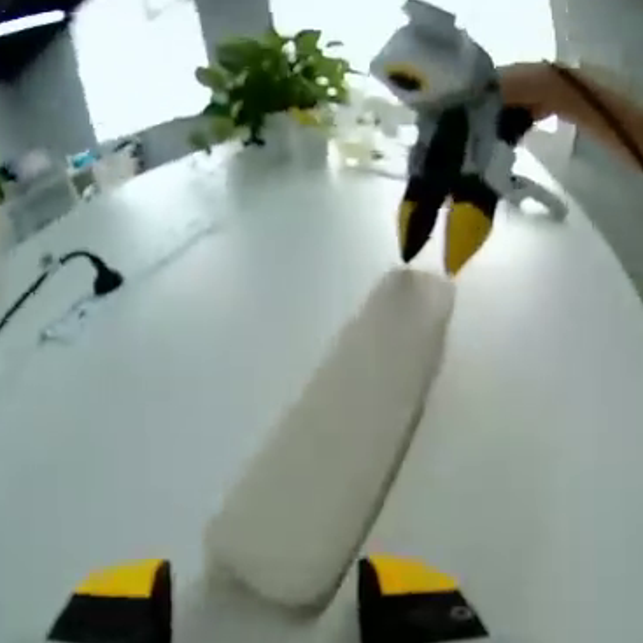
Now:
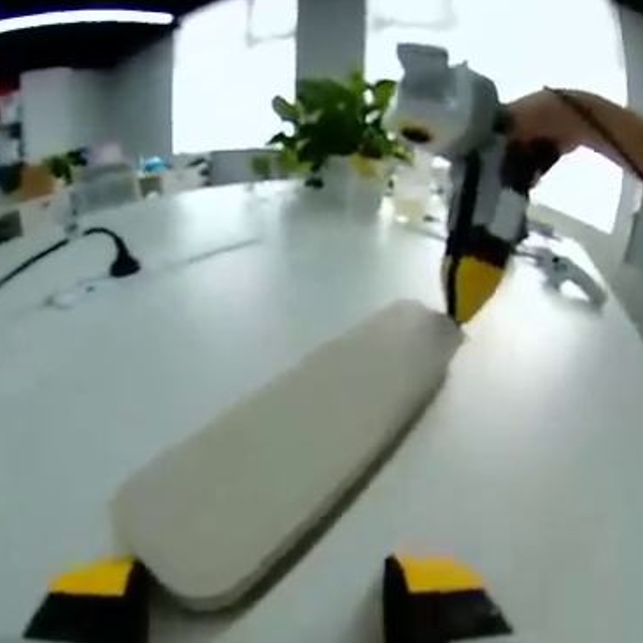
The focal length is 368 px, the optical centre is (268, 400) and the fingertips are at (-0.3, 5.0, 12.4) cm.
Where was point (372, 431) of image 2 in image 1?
[403, 408]
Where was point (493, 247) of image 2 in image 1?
[482, 198]
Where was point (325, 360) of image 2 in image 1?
[345, 351]
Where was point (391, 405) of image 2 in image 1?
[415, 378]
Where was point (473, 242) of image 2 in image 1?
[460, 193]
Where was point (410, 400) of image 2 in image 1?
[427, 365]
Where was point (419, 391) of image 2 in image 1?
[429, 352]
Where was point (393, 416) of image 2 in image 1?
[418, 388]
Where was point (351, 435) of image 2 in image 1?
[389, 410]
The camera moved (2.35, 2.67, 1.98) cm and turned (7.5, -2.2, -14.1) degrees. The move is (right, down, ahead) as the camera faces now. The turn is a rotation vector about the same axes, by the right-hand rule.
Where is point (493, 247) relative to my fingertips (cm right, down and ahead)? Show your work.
Match in image 1: (482, 198)
Lens distortion: large, but it has little effect on this depth
Corrected for the turn = (482, 198) rotated by (-7.5, 2.2, 14.1) degrees = (526, 309)
Parallax in y = 309 − 247 = 62 px
Pixels from centre = 309 − 400 = -91 px
Depth = (focal length × move down − pixels from centre × move ahead) ÷ parallax = (368 × 2.67 − (-91) × 1.98) ÷ 62 = (982.56 − (-180.18)) ÷ 62 = 1162.74 ÷ 62 = 18.8 cm
Right of the camera ≈ 14.3 cm
Down from the camera ≈ -9.8 cm
Offset = (right, down, depth) − fingertips = (14.3, -9.8, 18.8) − (-0.3, 5.0, 12.4) = (14.6, -14.8, 6.4) cm
Between the fingers? no
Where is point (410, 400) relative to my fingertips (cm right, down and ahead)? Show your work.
Match in image 1: (427, 365)
Lens distortion: small
Corrected for the turn = (427, 365) rotated by (-7.5, 2.2, 14.1) degrees = (442, 455)
Parallax in y = 455 − 400 = 55 px
Pixels from centre = 455 − 400 = 55 px
Depth = (focal length × move down − pixels from centre × move ahead) ÷ parallax = (368 × 2.67 − 55 × 1.98) ÷ 55 = (982.56 − 108.9) ÷ 55 = 873.66 ÷ 55 = 15.9 cm
Right of the camera ≈ 6.5 cm
Down from the camera ≈ 0.0 cm
Offset = (right, down, depth) − fingertips = (6.5, 0.0, 15.9) − (-0.3, 5.0, 12.4) = (6.8, -5.0, 3.5) cm
Between the fingers? no
